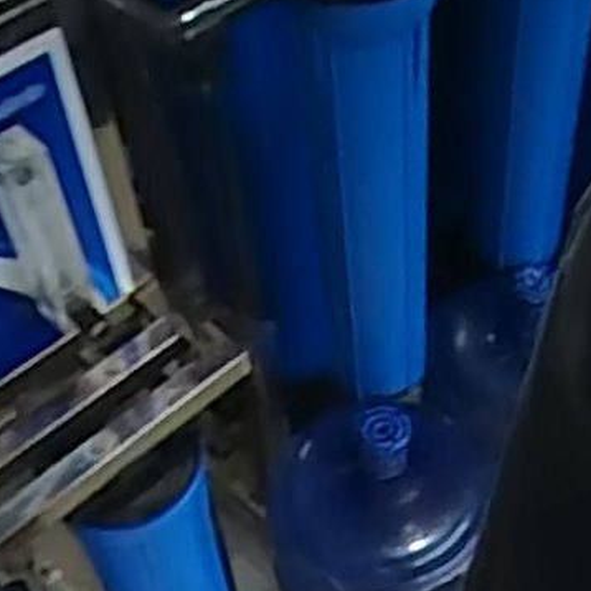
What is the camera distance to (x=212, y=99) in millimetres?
1048

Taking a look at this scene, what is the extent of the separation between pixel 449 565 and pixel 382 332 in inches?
9.98

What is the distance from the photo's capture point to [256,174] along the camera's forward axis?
119.4 cm

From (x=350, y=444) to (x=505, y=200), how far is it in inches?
12.56

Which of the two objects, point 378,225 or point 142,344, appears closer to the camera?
point 142,344

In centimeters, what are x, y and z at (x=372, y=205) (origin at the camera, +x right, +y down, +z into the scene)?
(7.0, -8.1, 102.5)

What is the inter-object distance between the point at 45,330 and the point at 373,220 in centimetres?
31.7

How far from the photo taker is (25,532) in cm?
84.9

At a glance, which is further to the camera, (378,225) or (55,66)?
(378,225)

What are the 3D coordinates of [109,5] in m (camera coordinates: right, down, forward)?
(-0.127, -0.199, 0.786)

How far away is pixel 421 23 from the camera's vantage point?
86.2 cm

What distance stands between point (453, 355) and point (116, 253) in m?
0.62

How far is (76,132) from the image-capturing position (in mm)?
852

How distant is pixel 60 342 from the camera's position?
0.90 metres

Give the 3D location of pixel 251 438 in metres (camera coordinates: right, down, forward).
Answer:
(-0.061, 0.203, 1.630)

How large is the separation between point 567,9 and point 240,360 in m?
0.46

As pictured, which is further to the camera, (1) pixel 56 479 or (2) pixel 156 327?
(2) pixel 156 327

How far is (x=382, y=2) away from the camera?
81.4 centimetres

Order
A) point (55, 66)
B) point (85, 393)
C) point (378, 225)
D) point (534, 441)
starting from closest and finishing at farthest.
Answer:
point (534, 441) < point (55, 66) < point (85, 393) < point (378, 225)

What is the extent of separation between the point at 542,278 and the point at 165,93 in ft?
1.59

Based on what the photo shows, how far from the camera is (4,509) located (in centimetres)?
85.1

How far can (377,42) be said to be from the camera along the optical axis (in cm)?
83.8

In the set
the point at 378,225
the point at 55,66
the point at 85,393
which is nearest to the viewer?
the point at 55,66
